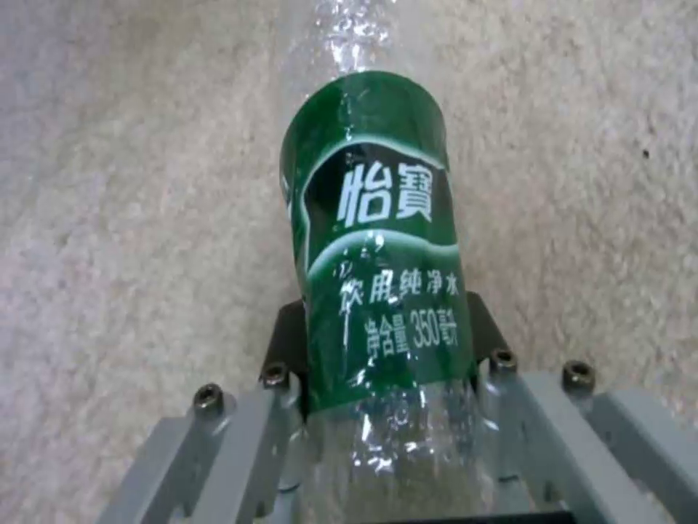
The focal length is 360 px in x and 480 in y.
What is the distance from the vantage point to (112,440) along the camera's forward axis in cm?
13.0

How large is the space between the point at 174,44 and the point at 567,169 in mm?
176

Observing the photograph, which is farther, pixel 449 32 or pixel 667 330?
pixel 449 32

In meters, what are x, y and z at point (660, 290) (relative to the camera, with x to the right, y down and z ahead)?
(0.098, 0.007, 0.113)

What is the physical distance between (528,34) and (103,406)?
19.6 centimetres

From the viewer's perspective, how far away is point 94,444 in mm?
131

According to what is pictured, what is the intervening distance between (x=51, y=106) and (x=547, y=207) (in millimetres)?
225

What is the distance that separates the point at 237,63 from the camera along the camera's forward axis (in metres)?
0.16

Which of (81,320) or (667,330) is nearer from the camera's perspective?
(667,330)

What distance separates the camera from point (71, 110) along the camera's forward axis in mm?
172

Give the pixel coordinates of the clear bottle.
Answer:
(379, 240)

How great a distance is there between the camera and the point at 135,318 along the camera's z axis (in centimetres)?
14.0

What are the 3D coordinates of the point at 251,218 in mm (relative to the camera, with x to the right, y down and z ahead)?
(-39, -12, 142)

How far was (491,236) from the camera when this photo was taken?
125 mm

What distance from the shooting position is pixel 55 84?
178 mm

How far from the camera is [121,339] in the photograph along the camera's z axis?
0.14 metres

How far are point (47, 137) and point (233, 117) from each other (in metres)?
0.10
